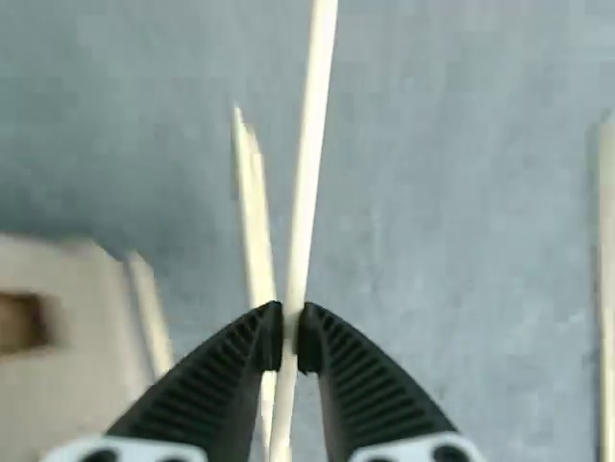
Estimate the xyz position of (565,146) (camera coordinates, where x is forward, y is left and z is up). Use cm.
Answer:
(22.1, -12.5, 4.3)

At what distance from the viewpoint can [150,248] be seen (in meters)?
0.227

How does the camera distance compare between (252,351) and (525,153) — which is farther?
(525,153)

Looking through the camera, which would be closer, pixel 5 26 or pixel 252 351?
pixel 252 351

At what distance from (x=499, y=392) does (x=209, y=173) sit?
0.184 meters

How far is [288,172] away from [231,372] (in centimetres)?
14.4

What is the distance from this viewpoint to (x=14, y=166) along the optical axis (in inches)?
9.07

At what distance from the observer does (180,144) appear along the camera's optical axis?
227mm

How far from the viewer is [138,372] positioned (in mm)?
220

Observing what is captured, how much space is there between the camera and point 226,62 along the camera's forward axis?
22.6 cm

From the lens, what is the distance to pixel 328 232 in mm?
224

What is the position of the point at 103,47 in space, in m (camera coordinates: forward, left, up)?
(0.228, 0.113, 0.096)

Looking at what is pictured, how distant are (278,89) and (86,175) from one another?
0.111 meters

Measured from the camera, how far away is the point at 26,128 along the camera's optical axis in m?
0.230

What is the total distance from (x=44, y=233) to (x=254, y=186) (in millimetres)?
113

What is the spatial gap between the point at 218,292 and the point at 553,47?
212 millimetres

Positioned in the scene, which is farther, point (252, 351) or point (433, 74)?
point (433, 74)

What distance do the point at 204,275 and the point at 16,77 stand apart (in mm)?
146

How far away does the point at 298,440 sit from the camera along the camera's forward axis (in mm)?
218

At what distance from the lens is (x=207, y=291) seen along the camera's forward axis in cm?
22.5

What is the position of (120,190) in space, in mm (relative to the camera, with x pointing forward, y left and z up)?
(229, 104, 22)
